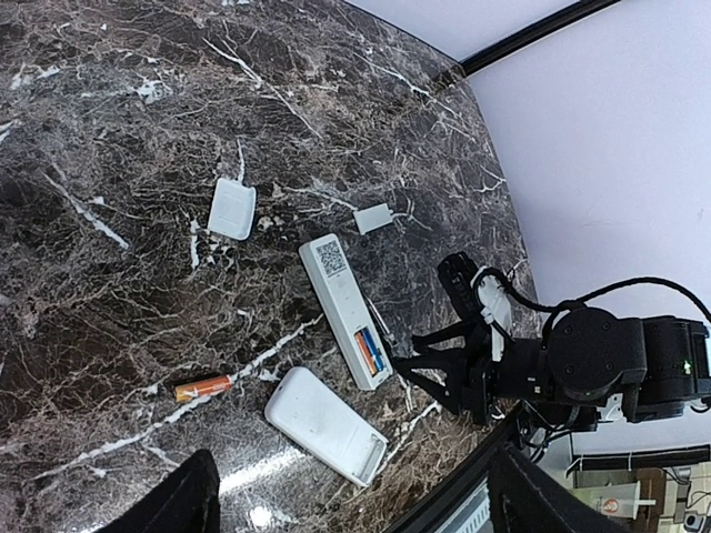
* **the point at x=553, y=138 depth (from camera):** 73 cm
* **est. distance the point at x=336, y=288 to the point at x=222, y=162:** 15 cm
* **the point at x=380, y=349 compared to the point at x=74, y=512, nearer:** The point at x=74, y=512
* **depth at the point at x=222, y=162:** 31 cm
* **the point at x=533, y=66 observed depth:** 73 cm
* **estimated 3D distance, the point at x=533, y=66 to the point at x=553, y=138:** 18 cm
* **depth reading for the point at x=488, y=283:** 31 cm
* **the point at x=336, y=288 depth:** 34 cm
